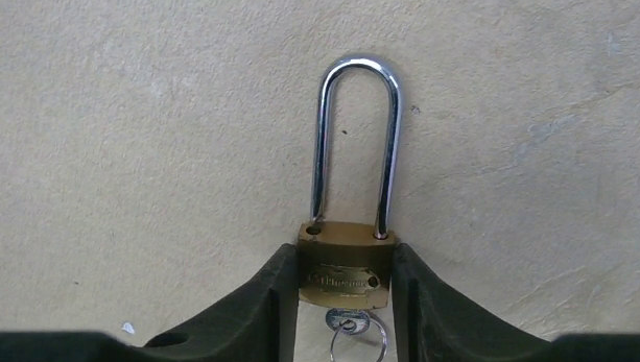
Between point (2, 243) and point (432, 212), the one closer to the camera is point (432, 212).
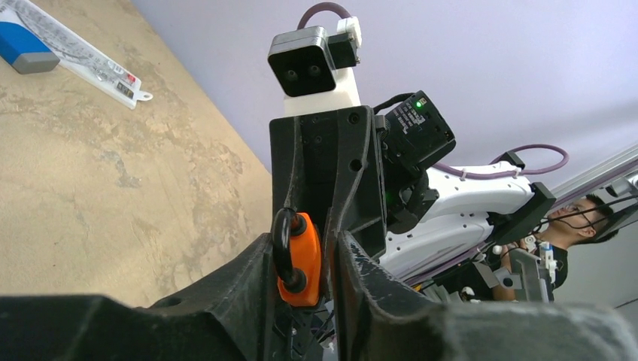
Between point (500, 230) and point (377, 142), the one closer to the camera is point (377, 142).
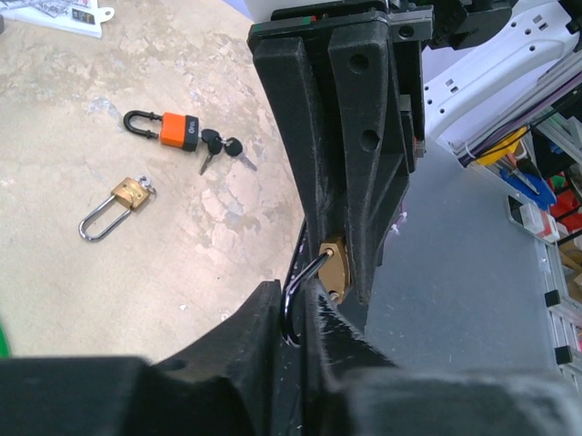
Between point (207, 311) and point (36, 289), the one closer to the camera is point (36, 289).
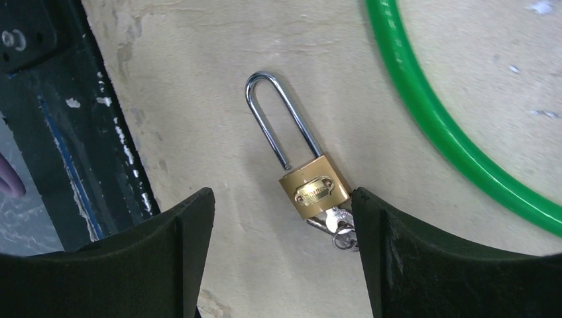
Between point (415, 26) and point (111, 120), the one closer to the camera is point (415, 26).
